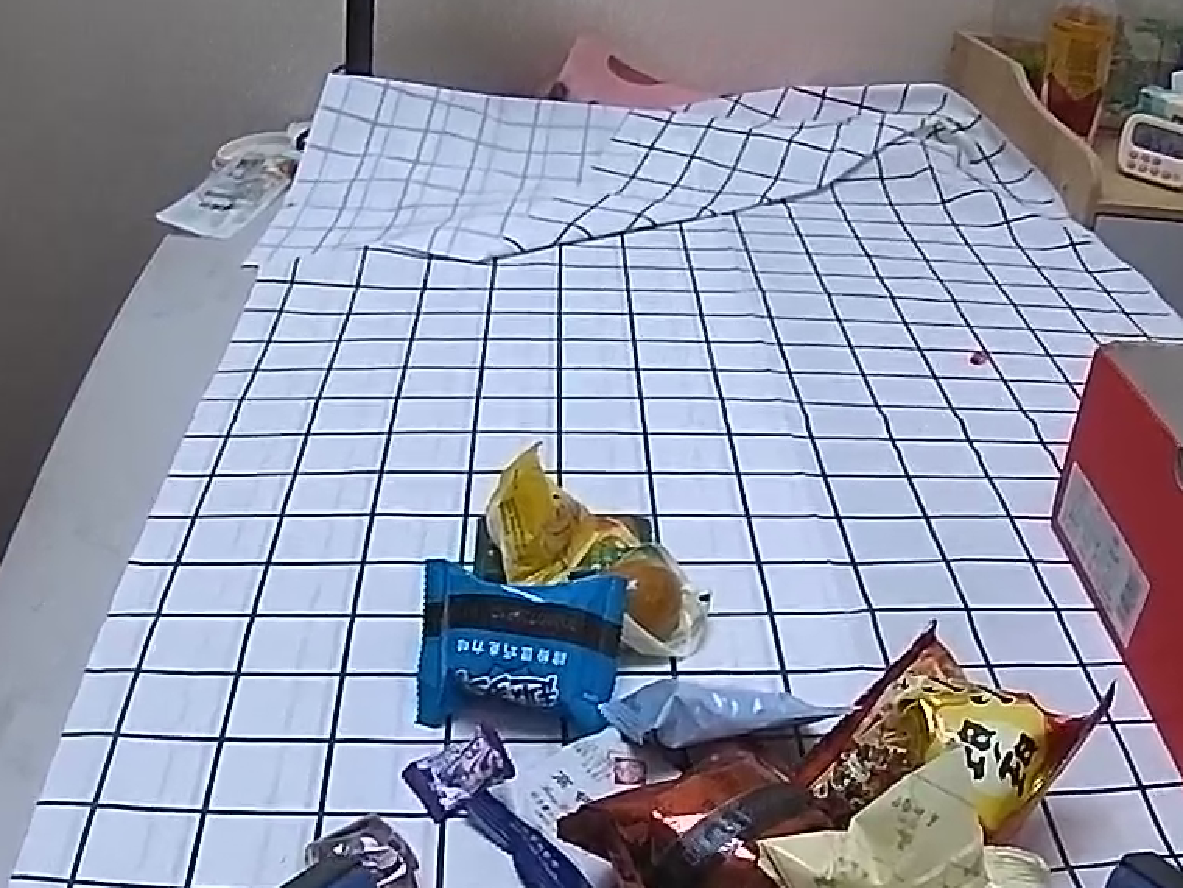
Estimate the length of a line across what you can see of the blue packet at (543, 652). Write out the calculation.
True size ≈ 8.0 cm
Edge pixels: (421, 643), (618, 658)
Size in the image = sqrt((618 - 421)^2 + (658 - 643)^2) = 198 px
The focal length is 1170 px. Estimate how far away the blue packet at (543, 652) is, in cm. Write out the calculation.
Depth = focal length * true size / size in the image = 1170 * 8.0 / 198 = 47.3 cm
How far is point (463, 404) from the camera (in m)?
0.648
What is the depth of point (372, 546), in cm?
53.9
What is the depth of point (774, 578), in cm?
55.0
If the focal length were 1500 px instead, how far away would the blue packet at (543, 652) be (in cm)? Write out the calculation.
Depth = focal length * true size / size in the image = 1500 * 8.0 / 198 = 60.6 cm
